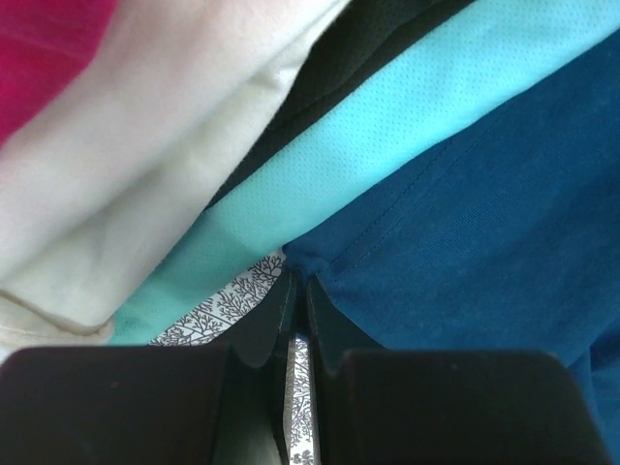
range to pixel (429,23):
10 cm.
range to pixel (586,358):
15 cm.
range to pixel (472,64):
10 cm.
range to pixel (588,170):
13 cm.
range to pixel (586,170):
13 cm.
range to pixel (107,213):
11 cm.
